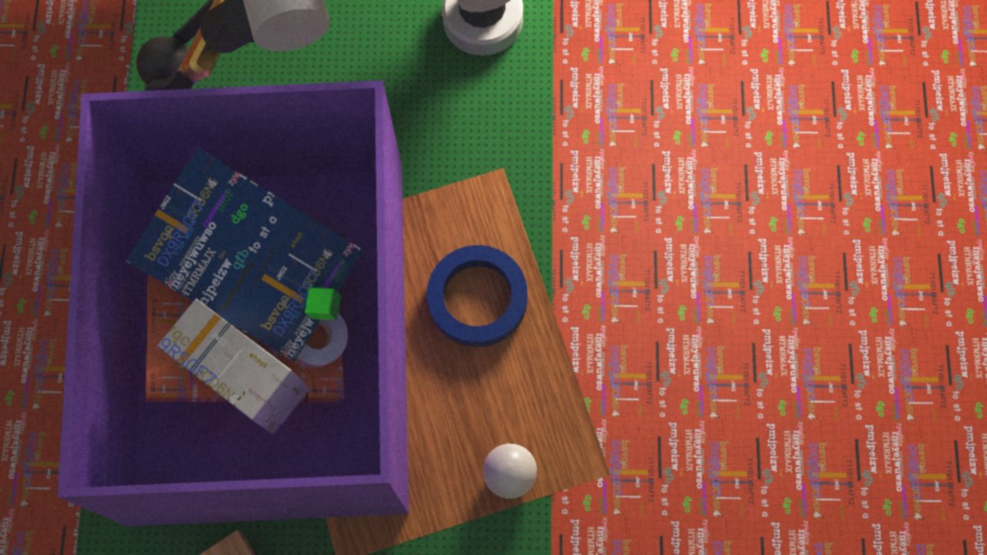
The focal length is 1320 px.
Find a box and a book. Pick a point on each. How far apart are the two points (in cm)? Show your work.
Box: pixel (234, 366), depth: about 124.4 cm
Book: pixel (243, 253), depth: about 131.5 cm
Difference across the image: about 10.9 cm
Depth difference = 131.5 - 124.4 = 7.1 cm
Total distance = sqrt(difference across the image^2 + depth difference^2) = sqrt(10.9^2 + 7.1^2) = 13.0 cm
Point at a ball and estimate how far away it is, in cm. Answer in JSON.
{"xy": [160, 58], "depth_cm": 142.1}
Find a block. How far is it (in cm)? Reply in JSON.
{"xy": [322, 304], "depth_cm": 129.7}
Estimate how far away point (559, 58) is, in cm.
230.9
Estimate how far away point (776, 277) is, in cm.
218.1
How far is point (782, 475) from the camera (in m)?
2.08
